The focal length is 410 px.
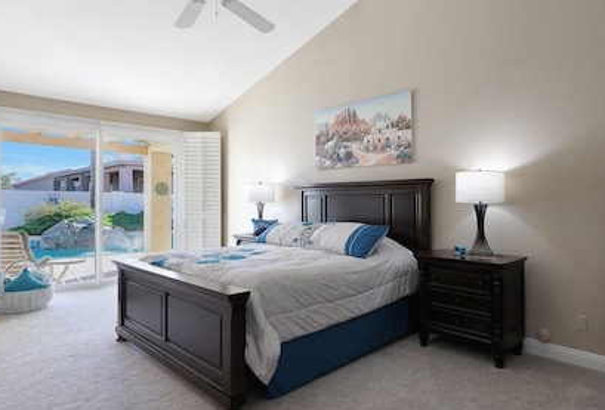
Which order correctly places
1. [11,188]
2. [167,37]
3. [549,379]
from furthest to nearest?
[11,188] → [167,37] → [549,379]

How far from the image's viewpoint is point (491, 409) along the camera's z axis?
220 centimetres

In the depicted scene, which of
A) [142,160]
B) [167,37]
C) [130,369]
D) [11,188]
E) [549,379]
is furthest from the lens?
[142,160]

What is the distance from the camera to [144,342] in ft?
10.6

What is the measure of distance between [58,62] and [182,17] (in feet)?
8.18

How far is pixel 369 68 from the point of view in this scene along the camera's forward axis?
13.8 ft

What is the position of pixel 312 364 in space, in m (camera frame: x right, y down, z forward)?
(0.09, 1.05, 2.70)

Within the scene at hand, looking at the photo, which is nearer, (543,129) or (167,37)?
(543,129)

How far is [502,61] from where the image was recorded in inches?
123

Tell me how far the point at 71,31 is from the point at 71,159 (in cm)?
215

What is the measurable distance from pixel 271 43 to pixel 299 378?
12.3ft

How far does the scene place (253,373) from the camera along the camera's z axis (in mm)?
2480

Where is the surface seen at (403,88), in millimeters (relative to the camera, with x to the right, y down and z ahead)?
(1008, -1153, 3888)

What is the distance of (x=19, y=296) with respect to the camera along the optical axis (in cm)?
470

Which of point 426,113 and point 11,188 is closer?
point 426,113

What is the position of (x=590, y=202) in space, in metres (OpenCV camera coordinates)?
(2.06, -0.02, 2.63)

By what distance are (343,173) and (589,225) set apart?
2.49 m

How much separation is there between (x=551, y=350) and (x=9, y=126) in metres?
6.21

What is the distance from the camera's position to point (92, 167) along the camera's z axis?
19.7 ft

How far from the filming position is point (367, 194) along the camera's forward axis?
13.5ft

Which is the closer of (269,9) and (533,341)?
(533,341)

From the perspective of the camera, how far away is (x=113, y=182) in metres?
6.22

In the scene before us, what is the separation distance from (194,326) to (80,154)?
4292mm
